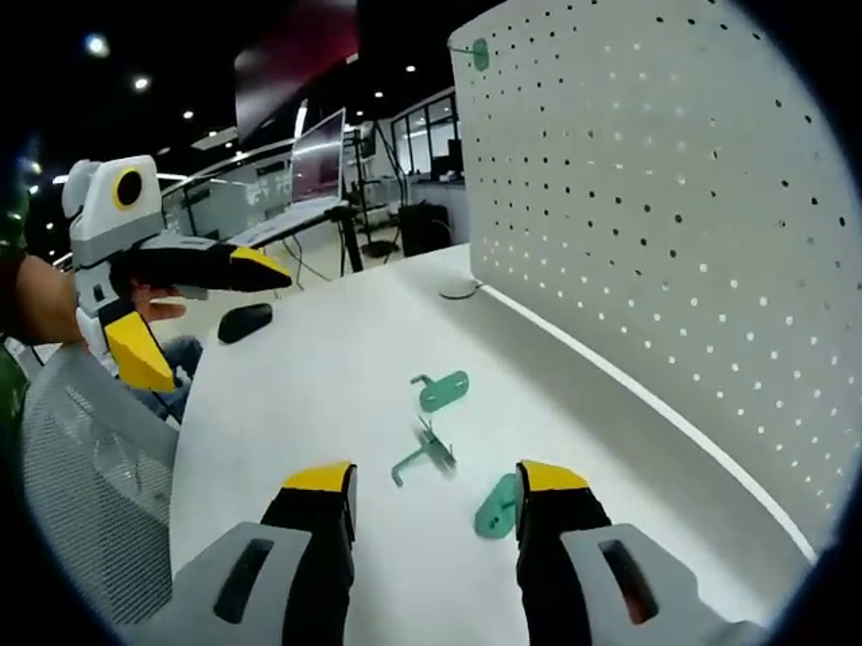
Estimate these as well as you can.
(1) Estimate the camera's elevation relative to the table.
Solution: Roughly 17.4 cm.
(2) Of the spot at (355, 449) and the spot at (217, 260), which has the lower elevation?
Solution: The spot at (355, 449).
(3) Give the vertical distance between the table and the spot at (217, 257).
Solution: Roughly 15.2 cm.
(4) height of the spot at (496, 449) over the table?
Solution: Roughly 0.0 cm.
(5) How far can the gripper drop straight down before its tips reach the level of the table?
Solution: Roughly 5.7 cm.
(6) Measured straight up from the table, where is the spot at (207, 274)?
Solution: Roughly 14.4 cm.
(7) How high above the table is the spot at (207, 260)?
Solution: Roughly 15.2 cm.
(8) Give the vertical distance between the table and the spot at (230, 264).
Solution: Roughly 14.4 cm.
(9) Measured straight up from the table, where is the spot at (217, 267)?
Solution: Roughly 14.5 cm.
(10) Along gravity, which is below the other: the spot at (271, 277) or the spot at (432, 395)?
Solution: The spot at (432, 395).
